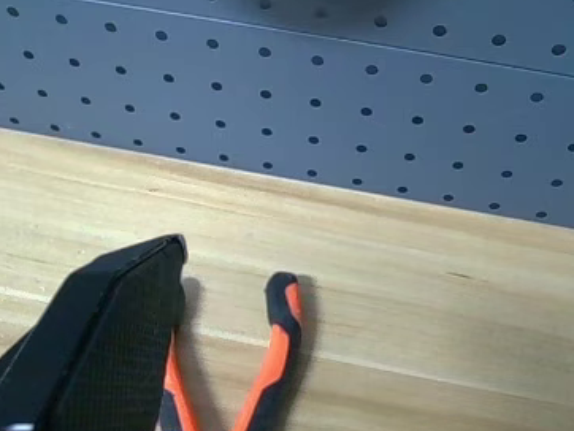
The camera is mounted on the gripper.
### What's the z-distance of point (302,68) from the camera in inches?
11.7

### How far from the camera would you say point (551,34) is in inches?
9.9

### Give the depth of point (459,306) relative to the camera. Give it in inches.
12.0

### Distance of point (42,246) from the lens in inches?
13.0

